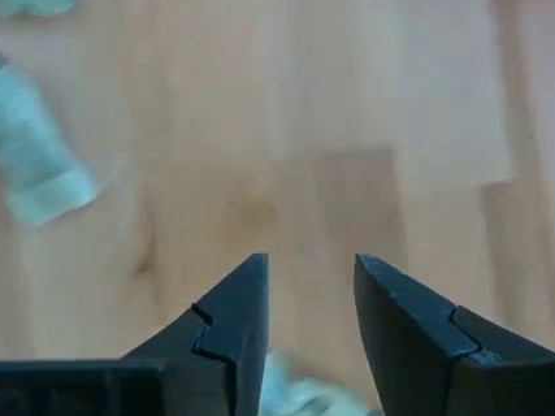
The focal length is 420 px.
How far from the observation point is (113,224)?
14.4 centimetres

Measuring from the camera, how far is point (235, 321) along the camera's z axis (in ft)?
0.231

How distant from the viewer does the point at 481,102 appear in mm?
150

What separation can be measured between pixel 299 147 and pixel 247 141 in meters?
0.018

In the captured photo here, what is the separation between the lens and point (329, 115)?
0.147 meters

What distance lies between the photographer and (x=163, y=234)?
145mm

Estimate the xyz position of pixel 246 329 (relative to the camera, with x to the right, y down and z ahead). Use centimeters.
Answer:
(-0.5, 2.1, 7.2)

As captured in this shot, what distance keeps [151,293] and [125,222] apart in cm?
2.6

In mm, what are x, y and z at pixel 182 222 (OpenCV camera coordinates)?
(-32, 5, 146)

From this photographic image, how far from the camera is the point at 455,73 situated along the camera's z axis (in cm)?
14.9

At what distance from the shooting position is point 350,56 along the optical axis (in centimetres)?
14.7

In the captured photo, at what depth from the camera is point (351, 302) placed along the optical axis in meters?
0.150

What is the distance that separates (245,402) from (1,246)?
0.112 metres

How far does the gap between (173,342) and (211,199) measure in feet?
0.281

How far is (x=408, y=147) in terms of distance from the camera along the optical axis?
0.149 meters

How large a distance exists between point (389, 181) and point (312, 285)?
4.5 cm

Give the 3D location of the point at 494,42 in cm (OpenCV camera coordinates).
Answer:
(7.8, -5.9, 14.9)

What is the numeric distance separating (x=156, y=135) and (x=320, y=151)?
56 millimetres
